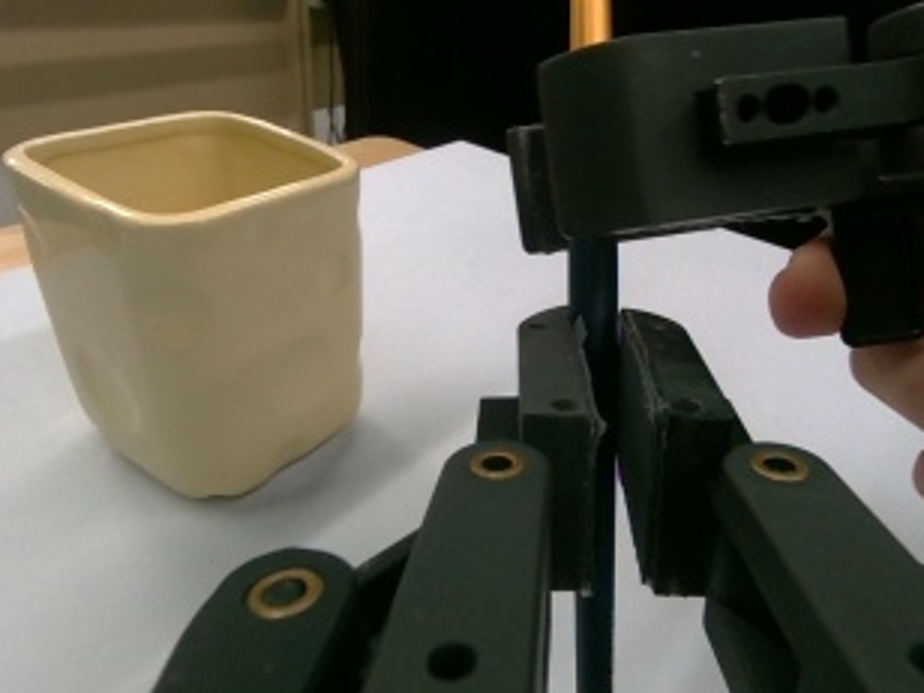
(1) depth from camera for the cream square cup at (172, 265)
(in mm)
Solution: 175
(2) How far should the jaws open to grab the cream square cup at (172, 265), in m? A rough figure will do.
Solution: 0.10
